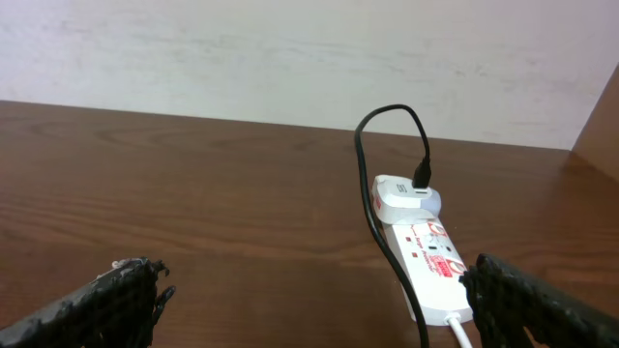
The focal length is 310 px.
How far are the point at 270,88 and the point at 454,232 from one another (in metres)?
0.396

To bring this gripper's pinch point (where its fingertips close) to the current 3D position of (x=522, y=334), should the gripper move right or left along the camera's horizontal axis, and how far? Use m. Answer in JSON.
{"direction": "right", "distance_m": 0.047}

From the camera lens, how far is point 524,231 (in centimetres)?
40.7

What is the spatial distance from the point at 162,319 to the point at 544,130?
73.6 cm

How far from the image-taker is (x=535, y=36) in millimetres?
538

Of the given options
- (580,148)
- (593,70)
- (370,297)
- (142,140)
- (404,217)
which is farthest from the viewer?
(580,148)

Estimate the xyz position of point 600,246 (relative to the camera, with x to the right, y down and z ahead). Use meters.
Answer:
(0.374, 0.094, 0.396)

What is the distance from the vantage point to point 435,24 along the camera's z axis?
20.86 inches

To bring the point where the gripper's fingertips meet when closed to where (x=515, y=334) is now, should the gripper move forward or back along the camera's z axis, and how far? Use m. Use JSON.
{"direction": "back", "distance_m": 0.024}

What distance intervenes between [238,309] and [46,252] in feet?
0.670

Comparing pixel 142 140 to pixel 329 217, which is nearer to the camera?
pixel 329 217

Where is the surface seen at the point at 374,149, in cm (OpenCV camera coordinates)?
(12.3, -4.2, 56.7)

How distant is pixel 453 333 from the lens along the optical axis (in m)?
0.266

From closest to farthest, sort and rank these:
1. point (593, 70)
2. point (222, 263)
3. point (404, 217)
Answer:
point (222, 263)
point (404, 217)
point (593, 70)

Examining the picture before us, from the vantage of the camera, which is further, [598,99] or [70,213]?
[598,99]

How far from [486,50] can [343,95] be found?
260 millimetres

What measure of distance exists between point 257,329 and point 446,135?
0.541m

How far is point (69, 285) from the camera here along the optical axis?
0.277m

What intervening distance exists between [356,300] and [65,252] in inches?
11.31

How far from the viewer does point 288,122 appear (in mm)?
623

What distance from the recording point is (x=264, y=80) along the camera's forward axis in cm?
58.1

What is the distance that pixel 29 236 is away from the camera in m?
0.323

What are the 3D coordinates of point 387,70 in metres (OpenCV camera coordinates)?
(0.147, -0.186, 0.570)

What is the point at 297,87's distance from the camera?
1.926ft

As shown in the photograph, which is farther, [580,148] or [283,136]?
[580,148]

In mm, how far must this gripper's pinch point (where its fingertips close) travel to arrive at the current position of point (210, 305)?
210

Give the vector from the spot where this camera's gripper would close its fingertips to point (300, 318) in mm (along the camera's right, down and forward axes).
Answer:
(-5, 89, 171)
